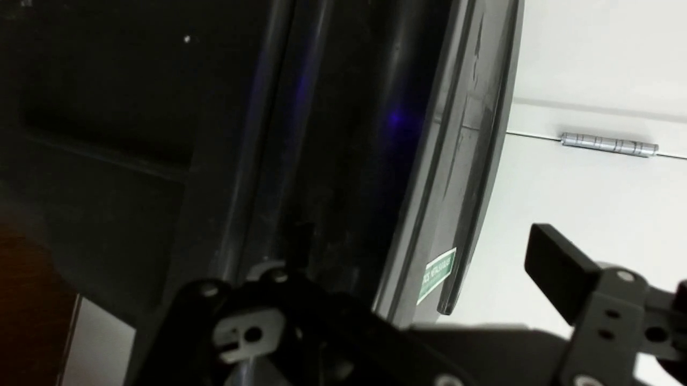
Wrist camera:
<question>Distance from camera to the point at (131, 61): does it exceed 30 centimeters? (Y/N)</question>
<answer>N</answer>
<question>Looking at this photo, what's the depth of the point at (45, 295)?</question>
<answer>37.7 inches</answer>
